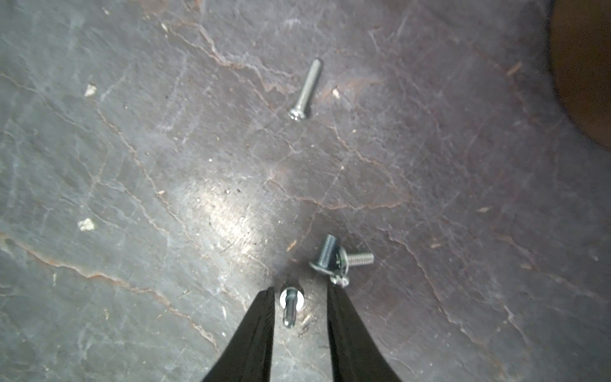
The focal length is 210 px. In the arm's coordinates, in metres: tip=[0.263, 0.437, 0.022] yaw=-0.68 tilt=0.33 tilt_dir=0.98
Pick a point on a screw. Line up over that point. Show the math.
Screw: pixel (290, 306)
Going straight down, the gripper lands at: (302, 295)
Offset right in the image ≈ -0.005 m
Offset up in the image ≈ -0.003 m
Image right, in the arm's axes = (cos(yaw), sin(yaw)) = (cos(-0.68), sin(-0.68)) = (0.778, -0.629)
Image up, in the arm's axes = (-sin(yaw), cos(yaw)) = (0.629, 0.778)
Move = offset right * image right + offset up * image up = -0.005 * (0.778, -0.629) + (-0.003) * (0.629, 0.778) = (-0.006, 0.001) m
New position = tip + move = (0.263, 0.437) + (-0.006, 0.001) = (0.257, 0.438) m
Distance to move = sqrt((-0.006)^2 + 0.001^2) = 0.006 m
Lined up before the move (within 0.02 m)? 0.006 < 0.02, so yes
